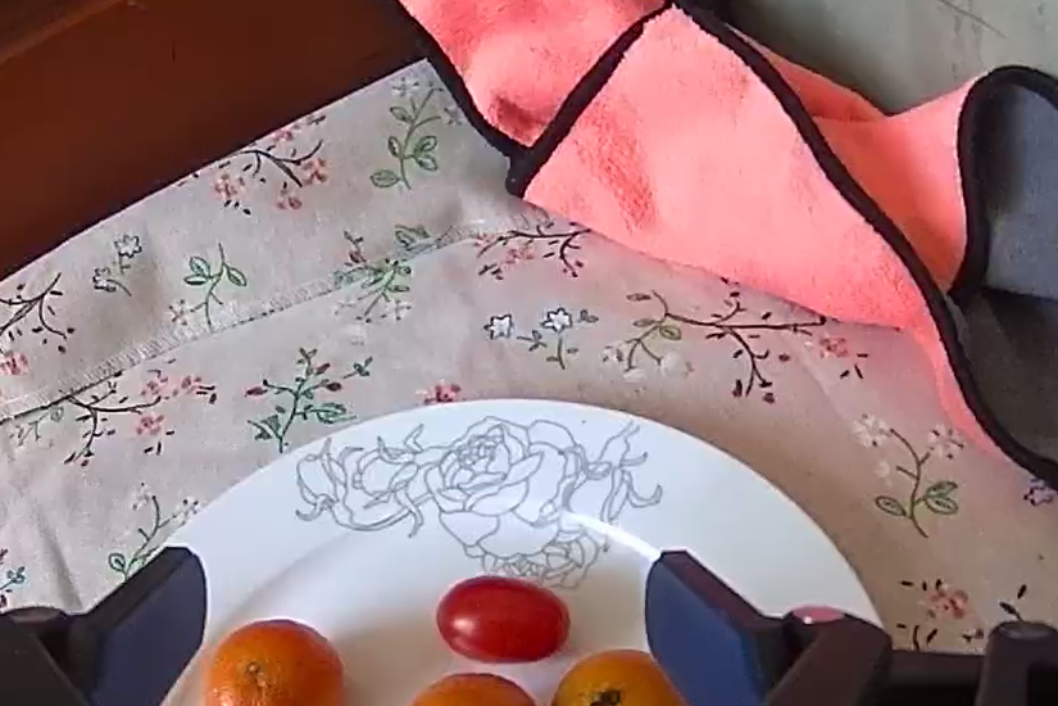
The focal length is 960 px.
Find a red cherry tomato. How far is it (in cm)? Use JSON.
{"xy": [487, 616], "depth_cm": 21.7}
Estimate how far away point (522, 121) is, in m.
0.348
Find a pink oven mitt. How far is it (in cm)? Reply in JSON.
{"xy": [986, 223], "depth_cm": 24.4}
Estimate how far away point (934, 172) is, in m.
0.257
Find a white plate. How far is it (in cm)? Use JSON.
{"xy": [353, 535], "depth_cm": 26.2}
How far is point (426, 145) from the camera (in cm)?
36.3
